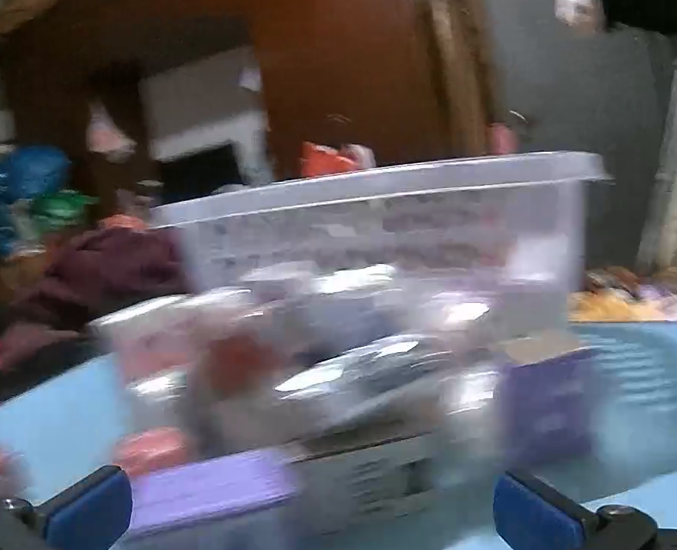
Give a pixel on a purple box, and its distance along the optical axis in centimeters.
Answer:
(218, 515), 16.2 centimeters

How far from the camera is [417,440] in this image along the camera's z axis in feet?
0.672

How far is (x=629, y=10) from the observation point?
3.426ft

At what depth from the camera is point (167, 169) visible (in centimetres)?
331.4

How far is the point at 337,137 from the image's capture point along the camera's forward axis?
101.63 inches

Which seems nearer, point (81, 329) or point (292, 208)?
point (292, 208)

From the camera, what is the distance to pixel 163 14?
2.771m

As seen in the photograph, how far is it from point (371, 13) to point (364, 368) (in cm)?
249.9

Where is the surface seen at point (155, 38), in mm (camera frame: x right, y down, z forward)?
(-972, -1307, 2821)

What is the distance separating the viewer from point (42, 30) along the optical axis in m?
3.102

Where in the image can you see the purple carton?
[548,400]

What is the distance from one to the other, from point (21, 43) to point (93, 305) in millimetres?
3129

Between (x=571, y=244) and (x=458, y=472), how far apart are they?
5.95 inches

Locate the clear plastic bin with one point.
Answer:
(383,239)

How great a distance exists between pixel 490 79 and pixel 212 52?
157.8 centimetres

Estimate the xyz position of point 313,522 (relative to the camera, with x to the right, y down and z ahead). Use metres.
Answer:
(-0.009, 0.093, 0.202)

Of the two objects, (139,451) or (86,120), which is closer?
(139,451)

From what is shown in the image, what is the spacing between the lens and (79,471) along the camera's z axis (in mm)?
287

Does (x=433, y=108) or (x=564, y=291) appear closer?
(x=564, y=291)

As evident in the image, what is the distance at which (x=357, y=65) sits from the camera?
2.470 metres
